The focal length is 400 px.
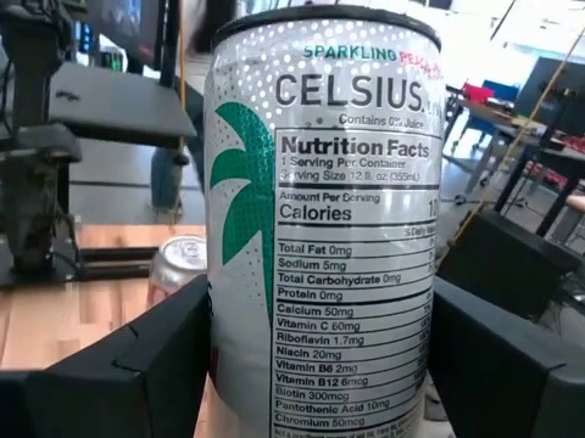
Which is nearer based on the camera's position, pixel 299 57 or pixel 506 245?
pixel 299 57

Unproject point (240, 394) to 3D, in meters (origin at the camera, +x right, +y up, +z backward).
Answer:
(-0.011, -0.037, -0.081)

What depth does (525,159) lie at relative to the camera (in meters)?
2.813

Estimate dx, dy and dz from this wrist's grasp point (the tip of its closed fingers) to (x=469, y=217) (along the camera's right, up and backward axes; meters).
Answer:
(1.054, 0.030, -2.269)

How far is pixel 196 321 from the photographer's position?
82 millimetres

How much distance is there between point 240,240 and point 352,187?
0.024m

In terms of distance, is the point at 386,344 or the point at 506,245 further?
the point at 506,245

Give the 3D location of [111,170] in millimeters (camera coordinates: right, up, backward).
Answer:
(-1362, 361, -2908)

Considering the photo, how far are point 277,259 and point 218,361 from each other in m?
0.030

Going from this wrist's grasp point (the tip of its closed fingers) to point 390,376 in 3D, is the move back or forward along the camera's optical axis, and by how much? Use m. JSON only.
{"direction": "back", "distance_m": 0.031}

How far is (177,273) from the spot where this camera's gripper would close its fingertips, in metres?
0.239

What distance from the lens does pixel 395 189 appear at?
7.4 cm

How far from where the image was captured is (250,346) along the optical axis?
7.8 centimetres

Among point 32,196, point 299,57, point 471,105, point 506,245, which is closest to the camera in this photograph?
point 299,57

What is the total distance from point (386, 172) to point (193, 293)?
0.167 ft

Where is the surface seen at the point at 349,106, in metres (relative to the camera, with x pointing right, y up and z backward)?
(0.010, 0.020, -0.071)

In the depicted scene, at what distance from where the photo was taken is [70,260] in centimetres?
65.9

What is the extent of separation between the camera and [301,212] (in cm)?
7.3

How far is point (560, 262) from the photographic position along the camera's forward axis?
6.757ft

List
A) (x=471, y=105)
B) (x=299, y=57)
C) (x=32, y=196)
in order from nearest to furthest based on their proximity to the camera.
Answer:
(x=299, y=57), (x=32, y=196), (x=471, y=105)

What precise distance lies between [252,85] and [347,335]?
0.051 m

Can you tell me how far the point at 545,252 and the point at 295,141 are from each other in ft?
8.054

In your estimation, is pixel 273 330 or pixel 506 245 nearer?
pixel 273 330

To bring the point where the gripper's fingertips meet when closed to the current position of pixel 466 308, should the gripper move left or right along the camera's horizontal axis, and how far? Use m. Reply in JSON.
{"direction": "right", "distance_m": 0.028}

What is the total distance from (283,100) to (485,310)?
0.191ft

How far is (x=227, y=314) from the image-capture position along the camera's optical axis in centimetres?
8.1

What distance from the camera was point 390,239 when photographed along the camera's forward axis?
75mm
